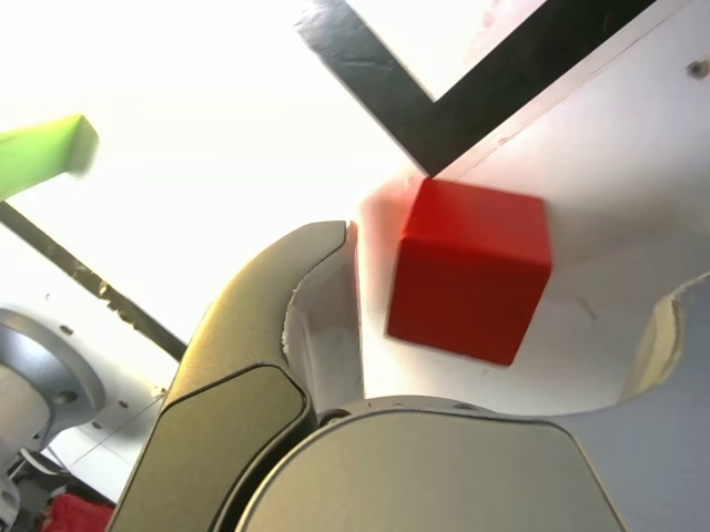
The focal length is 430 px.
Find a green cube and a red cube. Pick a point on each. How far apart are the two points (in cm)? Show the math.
Green cube: pixel (40, 155), depth ≈ 17.3 cm
Red cube: pixel (472, 273), depth ≈ 11.5 cm
Difference in the image plane ≈ 16.4 cm
Depth difference = 17.3 - 11.5 = 5.8 cm
Distance = sqrt(difference in the image plane^2 + depth difference^2) = sqrt(16.4^2 + 5.8^2) = 17.4 cm
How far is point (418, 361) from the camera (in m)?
0.20
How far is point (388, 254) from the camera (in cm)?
17.0
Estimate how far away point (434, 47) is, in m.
0.12
